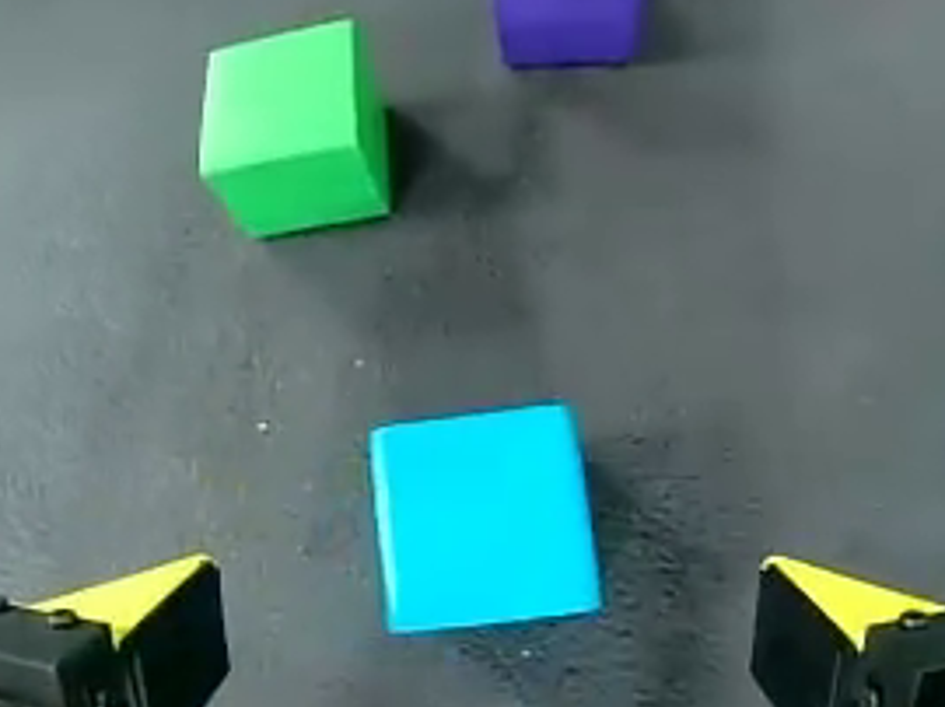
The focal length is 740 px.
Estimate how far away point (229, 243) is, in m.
0.150
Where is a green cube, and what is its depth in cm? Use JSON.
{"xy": [295, 159], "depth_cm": 12.4}
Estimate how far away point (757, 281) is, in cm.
14.0
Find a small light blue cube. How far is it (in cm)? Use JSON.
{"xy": [481, 495], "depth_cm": 9.9}
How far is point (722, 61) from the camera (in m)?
0.158
